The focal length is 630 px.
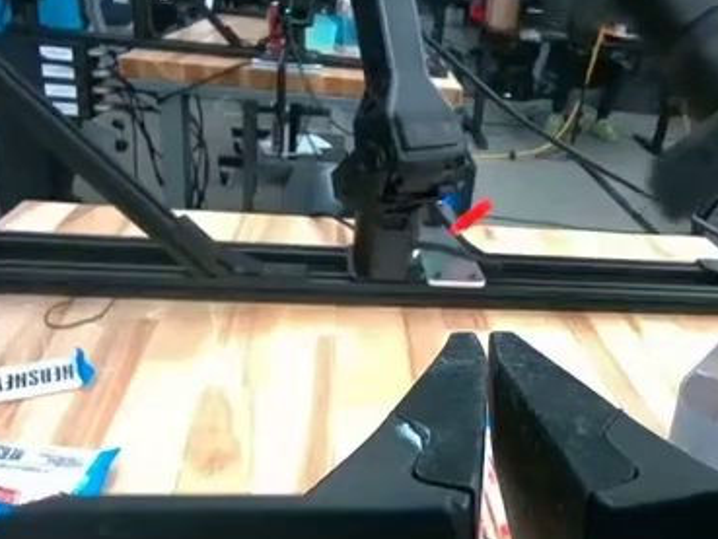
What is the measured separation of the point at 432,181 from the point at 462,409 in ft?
1.376

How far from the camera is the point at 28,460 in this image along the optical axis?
35.1 cm

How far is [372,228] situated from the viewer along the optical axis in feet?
1.677

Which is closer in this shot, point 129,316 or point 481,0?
point 129,316

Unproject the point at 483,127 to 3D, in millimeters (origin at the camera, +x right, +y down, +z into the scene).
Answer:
(846, -959, 4189)

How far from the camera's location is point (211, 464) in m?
0.366

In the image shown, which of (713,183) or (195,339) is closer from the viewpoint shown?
(713,183)

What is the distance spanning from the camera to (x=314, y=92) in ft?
4.759

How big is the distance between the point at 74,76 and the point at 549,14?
2799mm

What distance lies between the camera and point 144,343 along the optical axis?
18.48 inches

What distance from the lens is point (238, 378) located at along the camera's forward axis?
437 mm

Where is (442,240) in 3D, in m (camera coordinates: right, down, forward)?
(0.080, -0.028, 0.592)

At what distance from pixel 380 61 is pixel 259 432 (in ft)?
0.898

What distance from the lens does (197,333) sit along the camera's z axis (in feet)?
1.584

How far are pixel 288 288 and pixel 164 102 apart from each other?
1158mm

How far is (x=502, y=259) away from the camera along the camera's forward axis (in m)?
0.570

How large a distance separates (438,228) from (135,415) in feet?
1.054

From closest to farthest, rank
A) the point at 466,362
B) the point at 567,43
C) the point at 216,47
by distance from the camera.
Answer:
the point at 466,362 < the point at 216,47 < the point at 567,43

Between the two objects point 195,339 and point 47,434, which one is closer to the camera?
point 47,434

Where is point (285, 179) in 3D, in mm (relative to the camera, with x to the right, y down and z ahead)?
(-313, -395, 2839)

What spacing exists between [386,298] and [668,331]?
243mm

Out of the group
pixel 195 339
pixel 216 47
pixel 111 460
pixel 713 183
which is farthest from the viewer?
pixel 216 47

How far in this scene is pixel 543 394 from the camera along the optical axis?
79 mm
